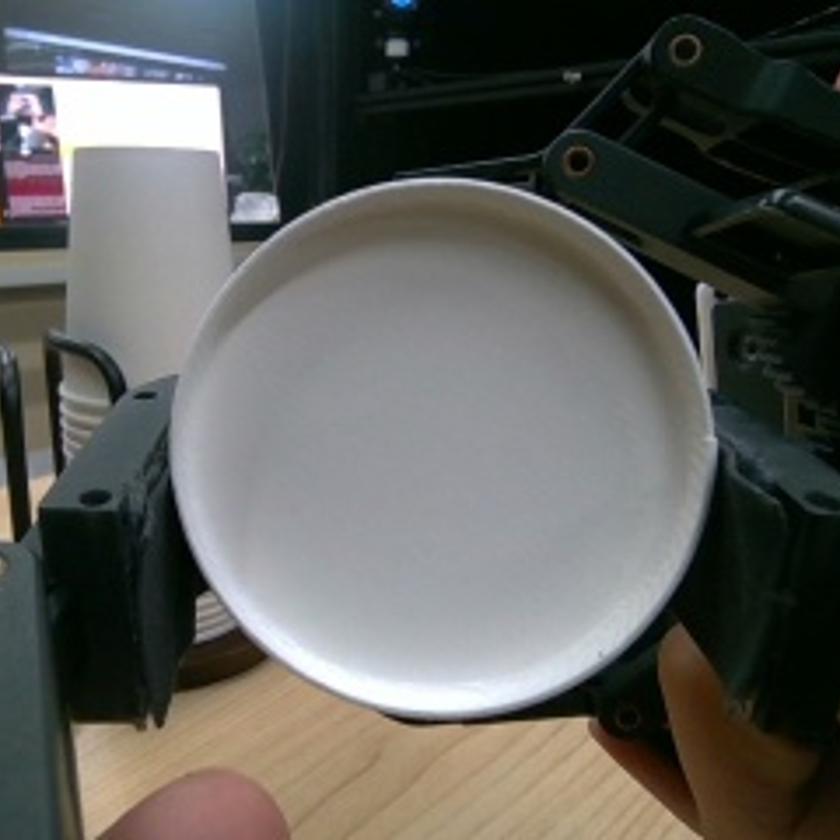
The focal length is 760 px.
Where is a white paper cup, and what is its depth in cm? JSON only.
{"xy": [442, 428], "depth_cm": 8.9}
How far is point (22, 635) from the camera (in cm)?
6.2
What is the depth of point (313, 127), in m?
1.451
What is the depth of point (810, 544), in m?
0.070
